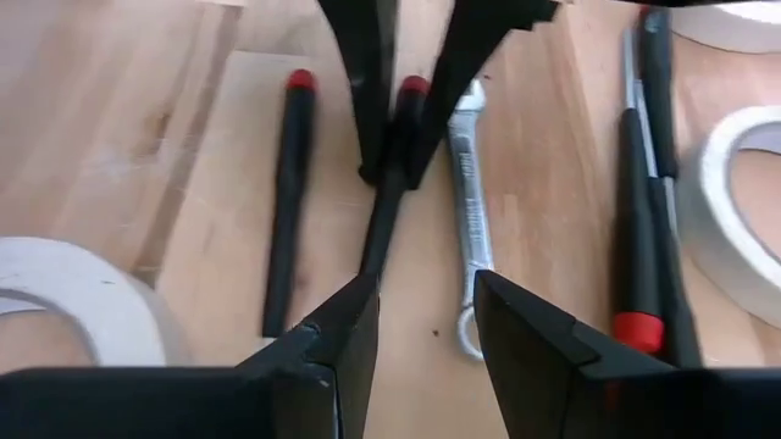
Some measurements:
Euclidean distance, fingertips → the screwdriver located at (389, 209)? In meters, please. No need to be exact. 0.05 metres
